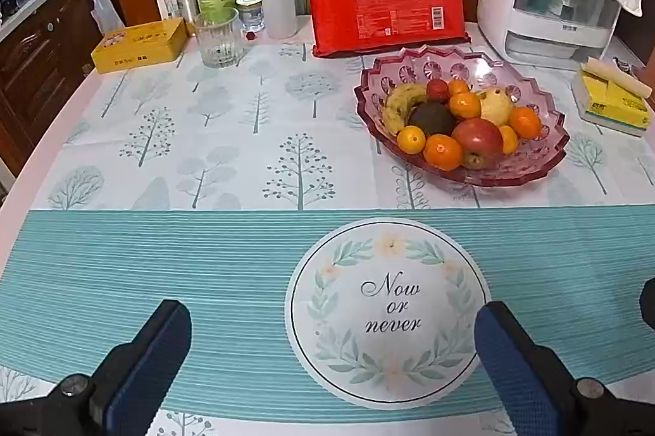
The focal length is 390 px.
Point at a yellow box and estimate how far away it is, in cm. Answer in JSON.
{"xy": [142, 45], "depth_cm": 63.2}
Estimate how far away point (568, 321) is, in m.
0.340
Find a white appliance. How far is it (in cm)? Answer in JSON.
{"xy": [539, 21], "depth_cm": 54.2}
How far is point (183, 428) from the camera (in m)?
0.290
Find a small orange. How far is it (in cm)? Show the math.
Position in the image: (444, 153)
Endpoints: (425, 145), (462, 159)
Size in pixels = √((462 − 425)² + (159 − 145)²) = 40 px
Physical size ≈ 4.5 cm
Depth = focal length × physical size / size in pixels = 390 × 4.5 / 40 = 43.9 cm
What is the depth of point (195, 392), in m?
0.312
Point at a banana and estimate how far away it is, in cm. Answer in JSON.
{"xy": [405, 96], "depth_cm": 47.2}
